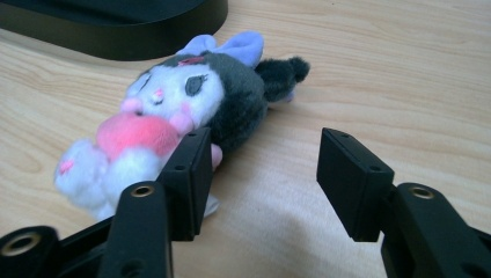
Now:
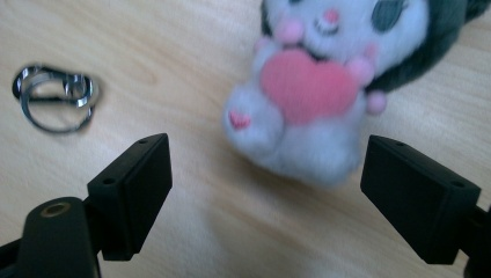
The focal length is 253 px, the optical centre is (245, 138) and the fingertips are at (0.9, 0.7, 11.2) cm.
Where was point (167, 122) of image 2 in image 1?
[37, 206]
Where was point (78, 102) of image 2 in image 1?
out of view
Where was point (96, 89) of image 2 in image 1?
out of view
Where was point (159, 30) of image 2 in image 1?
[59, 131]
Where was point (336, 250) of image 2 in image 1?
out of view
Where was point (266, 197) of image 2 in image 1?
out of view
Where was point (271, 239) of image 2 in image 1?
out of view
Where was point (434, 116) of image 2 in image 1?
[293, 181]
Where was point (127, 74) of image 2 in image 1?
[14, 165]
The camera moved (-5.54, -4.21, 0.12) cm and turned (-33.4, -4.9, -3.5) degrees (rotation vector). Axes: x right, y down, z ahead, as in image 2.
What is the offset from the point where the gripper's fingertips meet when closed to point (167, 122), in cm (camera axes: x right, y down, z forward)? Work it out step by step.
Match in image 1: (37, 206)
Lens distortion: small
Corrected for the turn = (37, 206) rotated by (33.4, 4.9, 3.5) degrees = (66, 42)
Disparity in x = 66 - 167 = -101 px
Pixels from centre = 66 - 245 = -179 px
Depth = (focal length * move right - pixels from centre * move ahead) / disparity = (253 * (-5.54) - (-179) * 0.12) / (-101) = (-1401.62 - (-21.48)) / (-101) = -1380.14 / (-101) = 13.7 cm
Right of the camera = (x - centre x) * depth / focal length = (167 - 245) * 13.7 / 253 = -4.2 cm
Down from the camera = (y - centre y) * depth / focal length = (122 - 138) * 13.7 / 253 = -0.9 cm
Offset = (right, down, depth) - fingertips = (-4.2, -0.9, 13.7) - (0.9, 0.7, 11.2) = (-5.1, -1.6, 2.5) cm
If I closed now, would that point be between the fingertips? no
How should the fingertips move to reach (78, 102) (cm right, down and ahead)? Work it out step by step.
Match in image 1: out of view, so can't triangulate
Estimated depth ≈ 12.9 cm
Right of the camera = (x - centre x) * depth / focal length = (78 - 245) * 12.9 / 253 = -8.5 cm
Down from the camera = (y - centre y) * depth / focal length = (102 - 138) * 12.9 / 253 = -1.8 cm
Offset = (right, down, depth) - fingertips = (-8.5, -1.8, 12.9) - (0.9, 0.7, 11.2) = (-9.4, -2.5, 1.7) cm
If I closed now, would that point be between the fingertips? no
